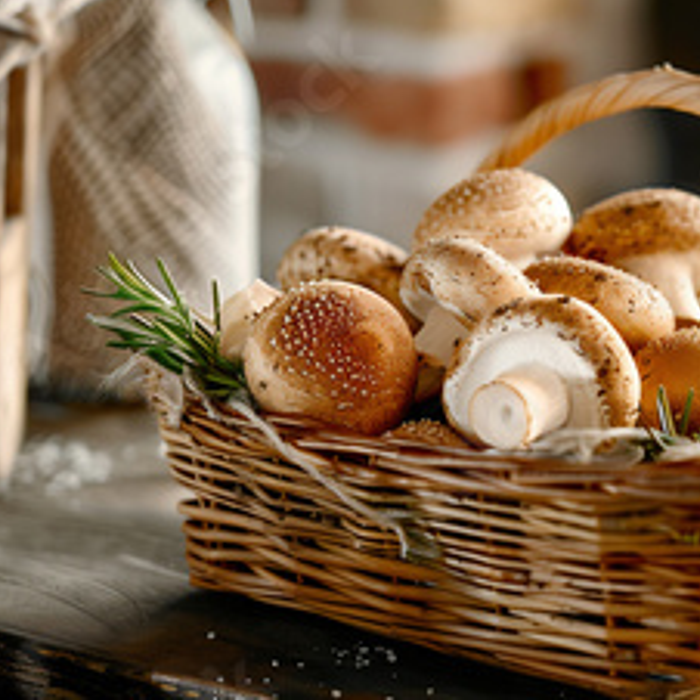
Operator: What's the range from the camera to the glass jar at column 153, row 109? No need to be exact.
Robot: around 111 centimetres
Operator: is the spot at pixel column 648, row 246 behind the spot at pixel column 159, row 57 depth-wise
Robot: nope
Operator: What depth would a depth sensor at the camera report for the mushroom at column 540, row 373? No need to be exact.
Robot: around 83 centimetres
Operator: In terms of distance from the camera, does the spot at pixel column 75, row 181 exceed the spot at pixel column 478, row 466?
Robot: yep
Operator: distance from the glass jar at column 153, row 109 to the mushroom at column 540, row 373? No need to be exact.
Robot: around 35 centimetres
